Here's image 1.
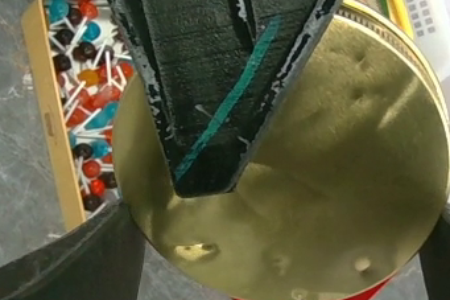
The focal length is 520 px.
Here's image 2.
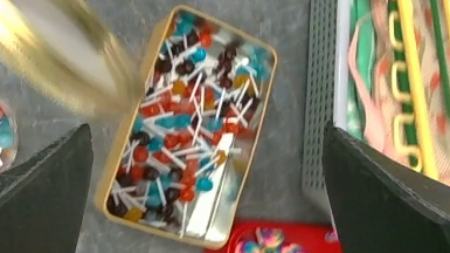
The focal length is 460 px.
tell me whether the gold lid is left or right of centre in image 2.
left
